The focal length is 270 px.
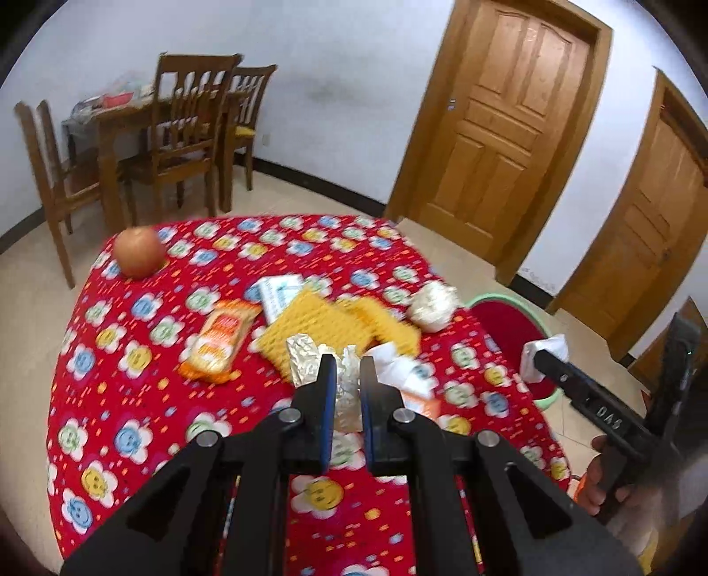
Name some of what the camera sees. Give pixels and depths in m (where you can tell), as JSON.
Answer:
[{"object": "red flowered tablecloth", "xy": [132, 398], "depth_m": 0.176}, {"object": "apple", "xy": [139, 256], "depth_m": 0.263}, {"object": "crumpled foil wrapper", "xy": [345, 390]}]

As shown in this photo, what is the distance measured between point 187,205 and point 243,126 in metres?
0.633

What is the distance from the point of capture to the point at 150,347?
219 mm

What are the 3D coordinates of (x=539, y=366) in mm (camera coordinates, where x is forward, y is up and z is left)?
(183, -61, -158)

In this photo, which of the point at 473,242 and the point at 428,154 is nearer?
the point at 428,154

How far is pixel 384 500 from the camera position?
173 millimetres

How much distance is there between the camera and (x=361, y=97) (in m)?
1.418

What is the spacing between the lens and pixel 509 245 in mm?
1660

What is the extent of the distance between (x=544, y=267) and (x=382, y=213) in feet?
3.837

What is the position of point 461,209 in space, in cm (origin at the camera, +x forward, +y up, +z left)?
(173.6, 58.8, -77.7)

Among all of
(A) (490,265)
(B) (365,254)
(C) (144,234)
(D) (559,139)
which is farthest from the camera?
(A) (490,265)

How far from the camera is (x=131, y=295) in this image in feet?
0.840

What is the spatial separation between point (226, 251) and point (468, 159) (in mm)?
1729

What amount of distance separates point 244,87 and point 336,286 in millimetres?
1811

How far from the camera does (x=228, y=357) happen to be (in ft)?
0.736

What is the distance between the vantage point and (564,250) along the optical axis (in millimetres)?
1307

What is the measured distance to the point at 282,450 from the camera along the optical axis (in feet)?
0.196

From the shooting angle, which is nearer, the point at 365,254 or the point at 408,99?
the point at 365,254
